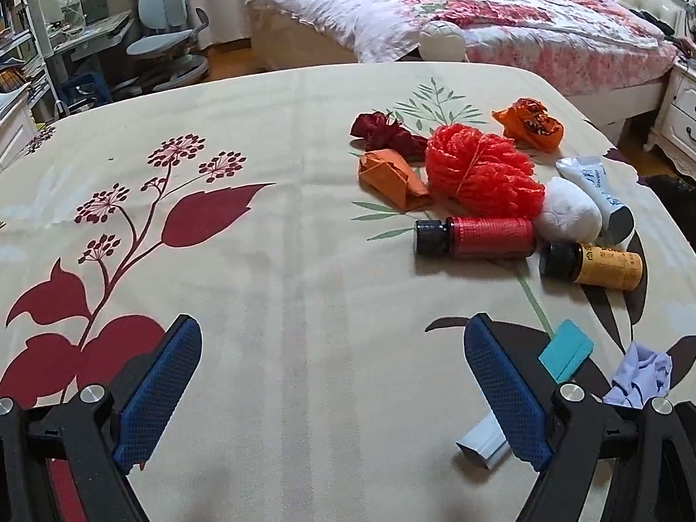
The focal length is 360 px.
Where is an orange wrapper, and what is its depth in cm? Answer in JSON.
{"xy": [385, 172], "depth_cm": 22.9}
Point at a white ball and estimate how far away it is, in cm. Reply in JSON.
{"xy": [569, 216], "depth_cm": 17.1}
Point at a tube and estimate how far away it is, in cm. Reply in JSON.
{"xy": [585, 172], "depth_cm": 21.8}
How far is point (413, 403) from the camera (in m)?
0.140
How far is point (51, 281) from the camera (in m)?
0.197
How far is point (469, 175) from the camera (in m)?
0.198
